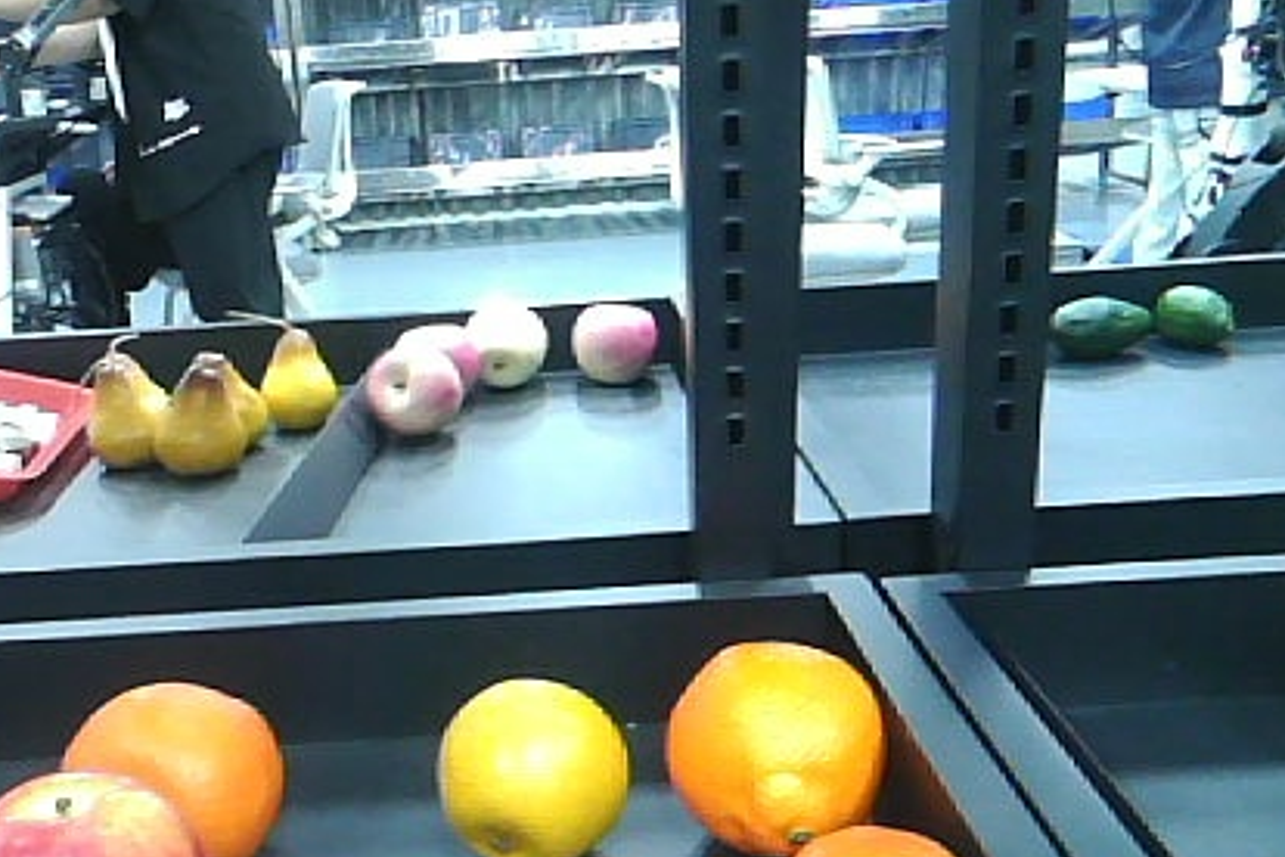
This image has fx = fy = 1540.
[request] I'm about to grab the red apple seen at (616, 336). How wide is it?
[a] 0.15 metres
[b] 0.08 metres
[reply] b
